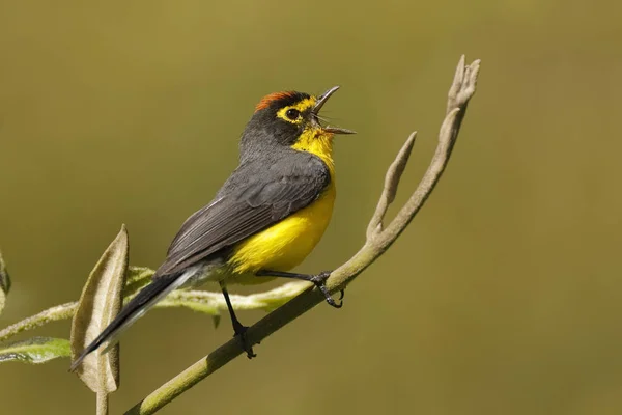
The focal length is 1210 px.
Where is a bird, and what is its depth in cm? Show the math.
Position in the image: (252, 213)
Endpoints: (74, 370), (337, 86)
Size in the image = √((337 - 74)² + (370 - 86)²) = 387 px
Physical size ≈ 12.8 cm
Distance from the camera = focal length × physical size / size in the image = 1210 × 12.8 / 387 = 40.0 cm
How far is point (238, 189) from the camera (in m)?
0.417
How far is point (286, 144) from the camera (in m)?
0.470
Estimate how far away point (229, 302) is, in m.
0.290
